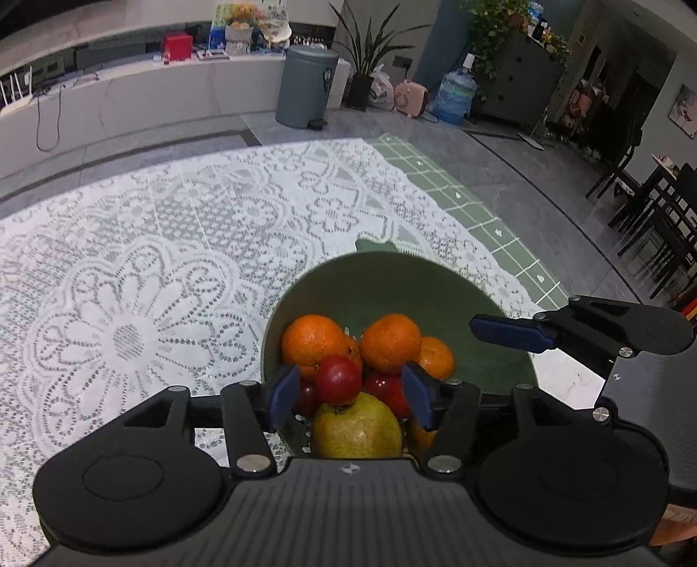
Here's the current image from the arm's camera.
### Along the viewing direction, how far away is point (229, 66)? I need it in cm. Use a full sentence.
In camera coordinates, point (229, 66) has a depth of 120.2 centimeters.

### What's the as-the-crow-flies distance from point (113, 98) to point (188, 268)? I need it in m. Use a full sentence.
distance from point (113, 98) to point (188, 268) is roughly 1.403 meters

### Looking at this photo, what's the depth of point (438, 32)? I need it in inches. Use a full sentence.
Measured from the camera, point (438, 32) is 69.8 inches away.

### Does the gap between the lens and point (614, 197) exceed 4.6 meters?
no

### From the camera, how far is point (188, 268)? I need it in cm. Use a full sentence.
In camera coordinates, point (188, 268) has a depth of 29.8 centimeters.

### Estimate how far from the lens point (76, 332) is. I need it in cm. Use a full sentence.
The distance from the camera to point (76, 332) is 21.9 centimeters.

